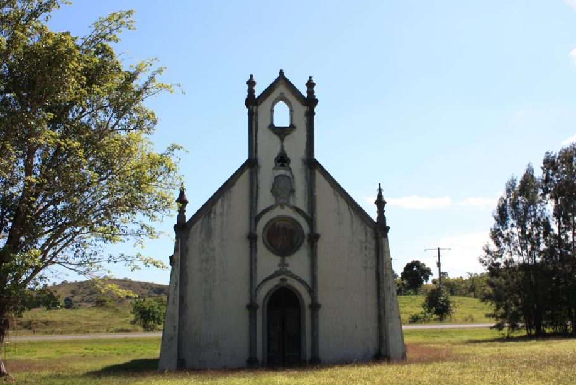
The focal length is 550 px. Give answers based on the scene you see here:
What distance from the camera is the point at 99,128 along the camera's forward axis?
1944 cm

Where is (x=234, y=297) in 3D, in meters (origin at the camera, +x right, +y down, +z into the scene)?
(-2.09, 4.08, 21.35)

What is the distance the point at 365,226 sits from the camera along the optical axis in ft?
74.3

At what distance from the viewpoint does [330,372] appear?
1787cm

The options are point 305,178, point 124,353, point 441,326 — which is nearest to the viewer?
point 305,178

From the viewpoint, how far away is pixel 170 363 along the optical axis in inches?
795

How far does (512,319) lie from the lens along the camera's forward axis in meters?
38.2

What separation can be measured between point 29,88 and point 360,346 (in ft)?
49.3

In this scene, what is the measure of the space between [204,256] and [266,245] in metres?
2.45

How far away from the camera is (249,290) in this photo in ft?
70.2

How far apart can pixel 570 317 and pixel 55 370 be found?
3219cm

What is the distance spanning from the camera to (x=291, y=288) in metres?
21.8

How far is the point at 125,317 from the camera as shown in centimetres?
6727

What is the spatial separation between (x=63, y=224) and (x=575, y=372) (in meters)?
16.1

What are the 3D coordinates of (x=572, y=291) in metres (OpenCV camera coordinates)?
(18.94, 6.57, 36.44)

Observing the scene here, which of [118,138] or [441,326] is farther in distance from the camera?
[441,326]

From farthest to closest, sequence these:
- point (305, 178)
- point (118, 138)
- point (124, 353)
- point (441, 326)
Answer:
1. point (441, 326)
2. point (124, 353)
3. point (305, 178)
4. point (118, 138)

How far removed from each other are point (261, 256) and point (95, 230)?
6.50 m

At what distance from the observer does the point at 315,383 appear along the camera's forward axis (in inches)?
604

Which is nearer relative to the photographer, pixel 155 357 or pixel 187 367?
pixel 187 367

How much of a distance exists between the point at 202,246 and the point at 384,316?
25.2 feet

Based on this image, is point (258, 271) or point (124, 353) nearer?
point (258, 271)

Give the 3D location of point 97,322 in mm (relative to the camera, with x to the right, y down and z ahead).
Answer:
(-20683, 14157, 59907)
